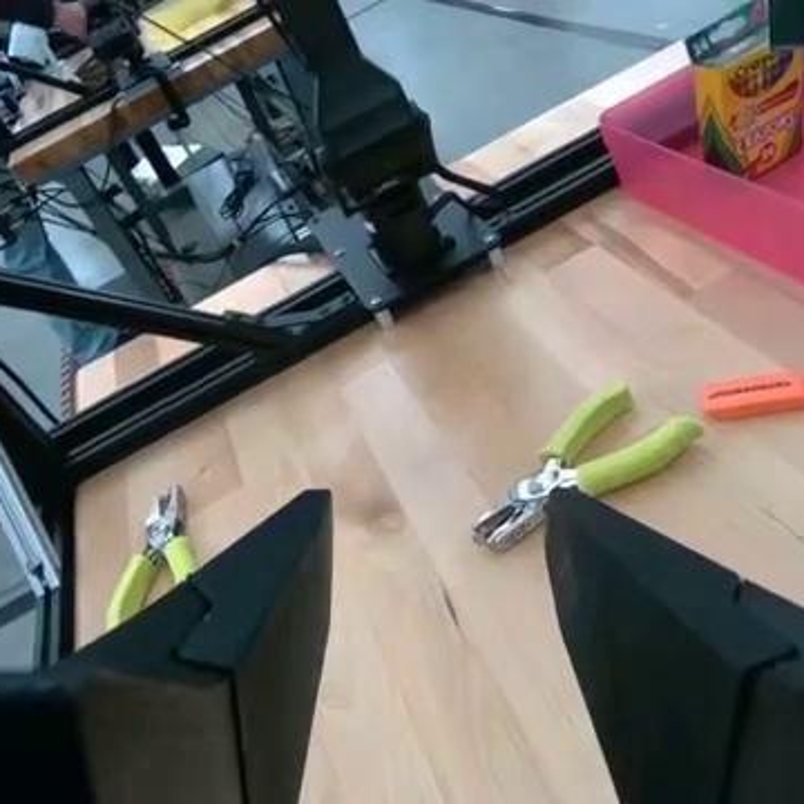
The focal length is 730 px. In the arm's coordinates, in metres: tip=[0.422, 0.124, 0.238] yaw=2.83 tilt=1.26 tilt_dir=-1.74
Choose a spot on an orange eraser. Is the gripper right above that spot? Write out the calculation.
Orange eraser: pixel (762, 394)
Where the gripper would land: below the image
Offset right in the image: about 0.118 m
Offset up in the image: about 0.233 m
Image right, in the arm's axes = (cos(yaw), sin(yaw)) = (cos(2.83), sin(2.83)) = (-0.952, 0.307)
Image up, in the arm's axes = (-sin(yaw), cos(yaw)) = (-0.307, -0.952)
Move = offset right * image right + offset up * image up = 0.118 * (-0.952, 0.307) + 0.233 * (-0.307, -0.952) = (-0.184, -0.186) m
New position = tip + move = (0.422, 0.124) + (-0.184, -0.186) = (0.238, -0.062) m
Distance to move = sqrt((-0.184)^2 + (-0.186)^2) = 0.262 m
Lined up (within 0.02 m)? 0.262 >= 0.02, so no
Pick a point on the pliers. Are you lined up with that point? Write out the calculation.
Pliers: pixel (608, 472)
Where the gripper would land: below the image
Offset right in the image: about 0.026 m
Offset up in the image: about 0.203 m
Image right, in the arm's axes = (cos(yaw), sin(yaw)) = (cos(2.83), sin(2.83)) = (-0.952, 0.307)
Image up, in the arm's axes = (-sin(yaw), cos(yaw)) = (-0.307, -0.952)
Move = offset right * image right + offset up * image up = 0.026 * (-0.952, 0.307) + 0.203 * (-0.307, -0.952) = (-0.087, -0.185) m
New position = tip + move = (0.422, 0.124) + (-0.087, -0.185) = (0.335, -0.061) m
Distance to move = sqrt((-0.087)^2 + (-0.185)^2) = 0.204 m
Lined up (within 0.02 m)? 0.204 >= 0.02, so no
